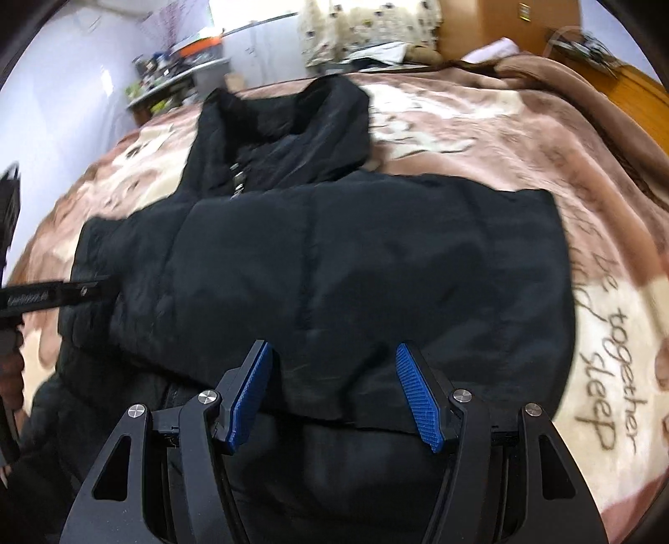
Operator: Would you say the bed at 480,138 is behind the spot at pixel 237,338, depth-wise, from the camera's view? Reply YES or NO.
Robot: YES
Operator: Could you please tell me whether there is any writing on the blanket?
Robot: Yes, there is writing on the blanket at the right.
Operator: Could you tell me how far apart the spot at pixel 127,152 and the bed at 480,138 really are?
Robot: 106.5 centimeters
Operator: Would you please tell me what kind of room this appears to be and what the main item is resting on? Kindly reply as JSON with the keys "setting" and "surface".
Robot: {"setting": "bedroom", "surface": "bed covered with a patterned blanket"}
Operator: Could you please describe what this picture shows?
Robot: A black padded jacket lies partly folded on a brown, pink and cream patterned blanket, with black gripper jaws with blue pads in front of it and another gripper visible at the left edge.
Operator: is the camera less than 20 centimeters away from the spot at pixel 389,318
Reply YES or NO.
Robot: YES
